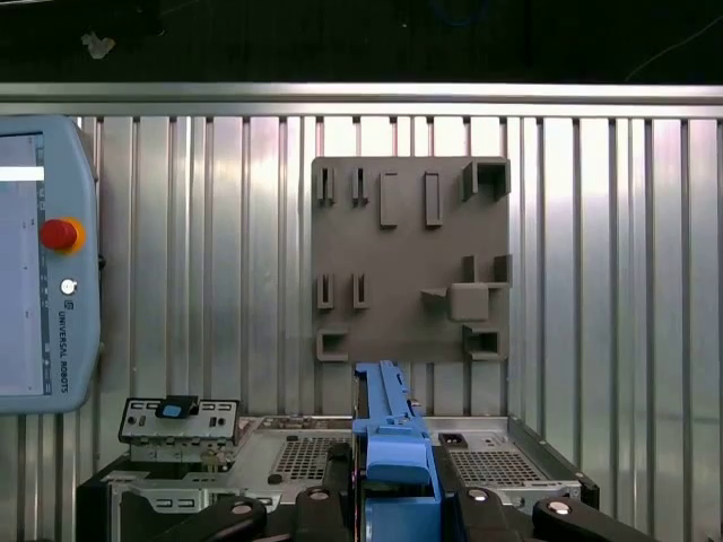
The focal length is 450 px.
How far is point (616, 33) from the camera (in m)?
1.32
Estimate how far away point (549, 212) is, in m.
0.48
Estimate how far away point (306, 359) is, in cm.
47.5
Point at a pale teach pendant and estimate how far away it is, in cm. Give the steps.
Location: (40, 272)
Endpoints: (51, 115), (51, 412)
Apparent span = 412 - 115 = 297 px
Real span ~ 29.2 cm
Depth = focal length * real span / apparent span = 450 * 29.2 / 297 = 44.2 cm
